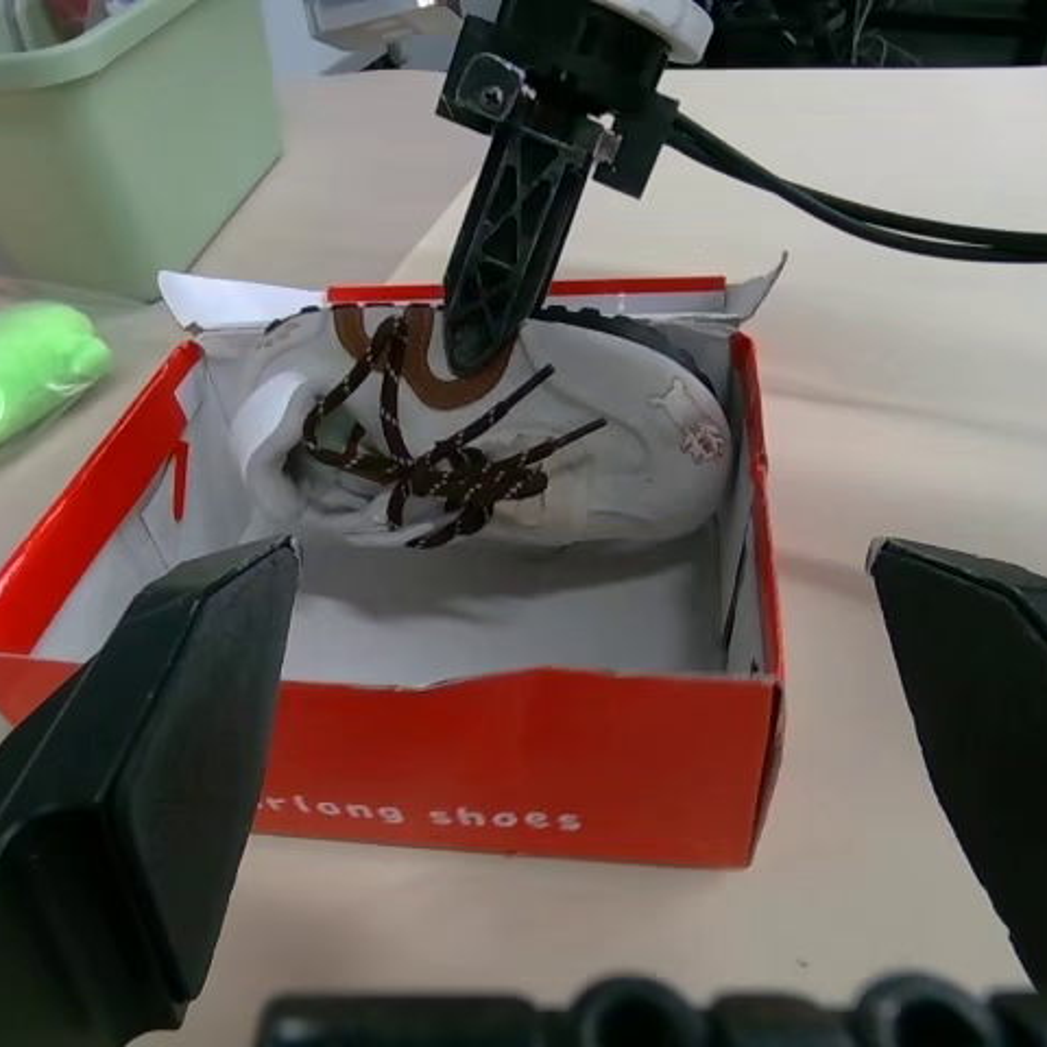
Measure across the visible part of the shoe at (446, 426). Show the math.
Physical span ≈ 15.2 cm
Endpoints: (234, 426), (727, 426)
Apparent span = 727 − 234 = 493 px
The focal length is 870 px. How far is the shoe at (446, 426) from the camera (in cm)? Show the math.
Distance = focal length × physical span / apparent span = 870 × 15.2 / 493 = 26.8 cm
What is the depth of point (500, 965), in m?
0.209
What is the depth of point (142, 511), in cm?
26.5
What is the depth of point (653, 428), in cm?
25.0
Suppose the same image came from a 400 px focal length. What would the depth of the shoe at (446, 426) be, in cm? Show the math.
Distance = focal length × physical span / apparent span = 400 × 15.2 / 493 = 12.3 cm
